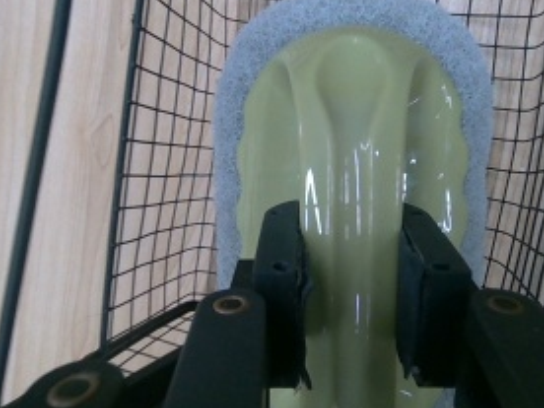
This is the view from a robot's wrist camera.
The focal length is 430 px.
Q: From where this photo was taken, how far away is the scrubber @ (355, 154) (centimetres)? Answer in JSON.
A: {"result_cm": 8.5}
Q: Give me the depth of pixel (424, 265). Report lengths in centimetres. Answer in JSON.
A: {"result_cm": 7.5}
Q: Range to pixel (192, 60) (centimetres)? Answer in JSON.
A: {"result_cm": 23.3}
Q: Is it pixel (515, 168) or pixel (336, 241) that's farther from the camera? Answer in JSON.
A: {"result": "pixel (515, 168)"}
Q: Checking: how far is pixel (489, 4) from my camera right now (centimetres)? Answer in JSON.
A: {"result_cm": 18.1}
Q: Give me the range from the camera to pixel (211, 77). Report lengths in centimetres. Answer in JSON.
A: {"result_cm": 23.0}
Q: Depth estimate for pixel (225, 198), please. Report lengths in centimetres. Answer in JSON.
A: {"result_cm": 13.8}
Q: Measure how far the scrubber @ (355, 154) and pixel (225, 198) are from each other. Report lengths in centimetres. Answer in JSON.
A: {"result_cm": 6.2}
